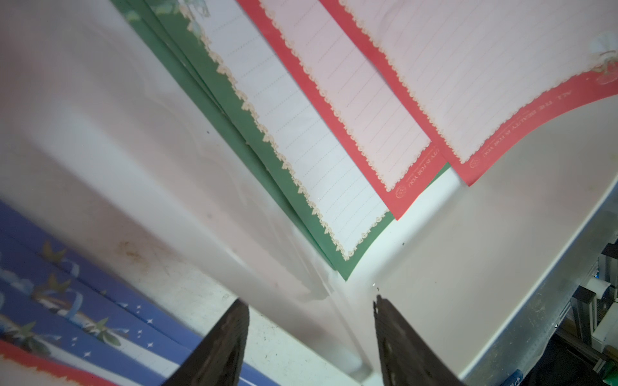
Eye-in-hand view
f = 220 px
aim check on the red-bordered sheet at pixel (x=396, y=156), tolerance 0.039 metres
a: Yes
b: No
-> b: No
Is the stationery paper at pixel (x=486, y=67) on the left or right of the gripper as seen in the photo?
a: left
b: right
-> b: right
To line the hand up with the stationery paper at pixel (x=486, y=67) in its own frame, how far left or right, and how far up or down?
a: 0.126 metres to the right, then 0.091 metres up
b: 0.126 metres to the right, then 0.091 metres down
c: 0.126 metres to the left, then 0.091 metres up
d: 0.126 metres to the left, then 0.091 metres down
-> a: 0.126 metres to the right, then 0.091 metres up
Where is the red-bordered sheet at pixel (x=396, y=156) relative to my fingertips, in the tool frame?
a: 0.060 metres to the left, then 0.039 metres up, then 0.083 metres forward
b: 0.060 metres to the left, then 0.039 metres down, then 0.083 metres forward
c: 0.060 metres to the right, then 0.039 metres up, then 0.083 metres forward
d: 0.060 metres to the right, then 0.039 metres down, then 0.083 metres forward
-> c: 0.060 metres to the right, then 0.039 metres up, then 0.083 metres forward
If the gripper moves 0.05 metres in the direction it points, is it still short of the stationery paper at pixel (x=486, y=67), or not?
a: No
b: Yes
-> b: Yes
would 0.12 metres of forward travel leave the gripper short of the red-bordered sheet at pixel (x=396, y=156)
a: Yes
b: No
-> b: No
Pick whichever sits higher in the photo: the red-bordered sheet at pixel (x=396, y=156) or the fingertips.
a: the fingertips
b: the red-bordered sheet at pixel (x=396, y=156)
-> b: the red-bordered sheet at pixel (x=396, y=156)
